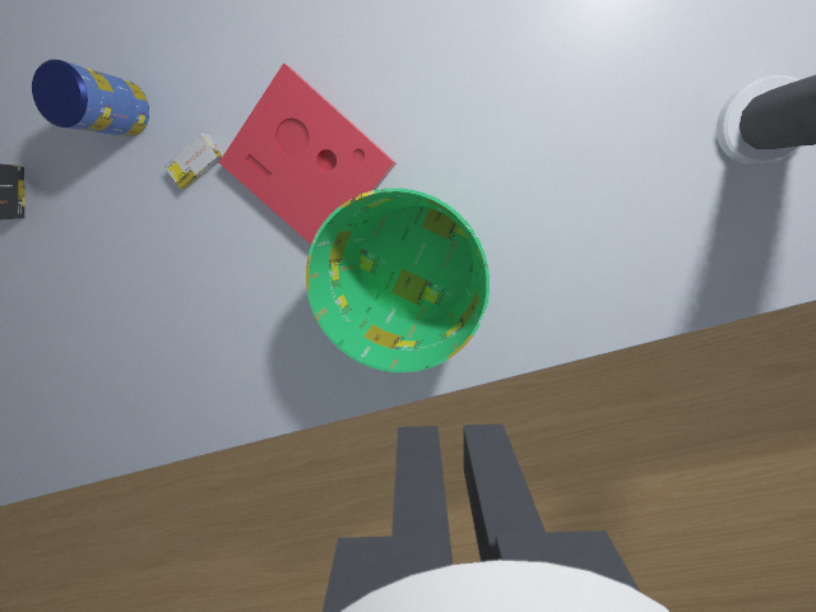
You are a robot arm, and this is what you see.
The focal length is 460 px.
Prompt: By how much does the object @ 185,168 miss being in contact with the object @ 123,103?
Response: Roughly 2.4 inches

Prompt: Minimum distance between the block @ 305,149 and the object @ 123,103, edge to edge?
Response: Roughly 4.9 inches

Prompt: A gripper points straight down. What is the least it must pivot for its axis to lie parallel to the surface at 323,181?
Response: Roughly 90°

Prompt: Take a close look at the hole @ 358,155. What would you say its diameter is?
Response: Roughly 0.6 inches

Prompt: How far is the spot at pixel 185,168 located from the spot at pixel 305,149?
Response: Roughly 6.9 inches

